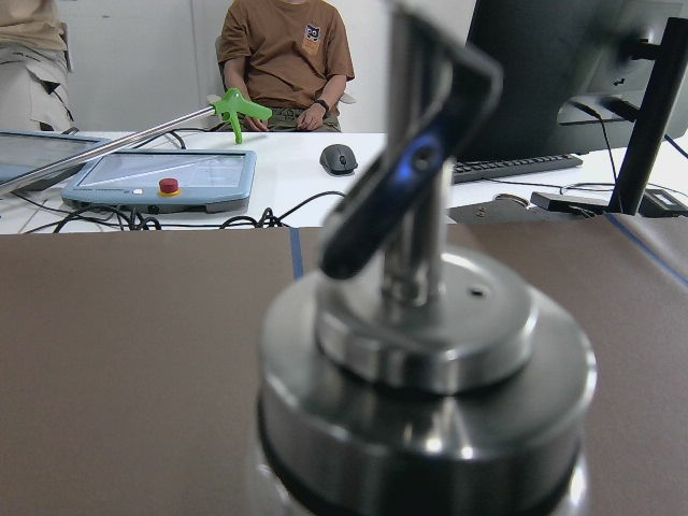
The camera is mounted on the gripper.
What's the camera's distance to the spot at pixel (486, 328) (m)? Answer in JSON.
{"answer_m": 0.131}
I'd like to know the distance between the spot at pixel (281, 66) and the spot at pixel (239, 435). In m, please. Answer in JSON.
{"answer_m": 1.860}
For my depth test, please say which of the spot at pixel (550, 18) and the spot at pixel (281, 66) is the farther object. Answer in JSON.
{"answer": "spot at pixel (281, 66)"}
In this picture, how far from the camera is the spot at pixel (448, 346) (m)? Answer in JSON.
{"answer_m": 0.126}
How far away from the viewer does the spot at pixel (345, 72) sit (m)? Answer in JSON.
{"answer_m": 2.071}
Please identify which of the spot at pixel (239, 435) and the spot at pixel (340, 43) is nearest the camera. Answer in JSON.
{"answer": "spot at pixel (239, 435)"}
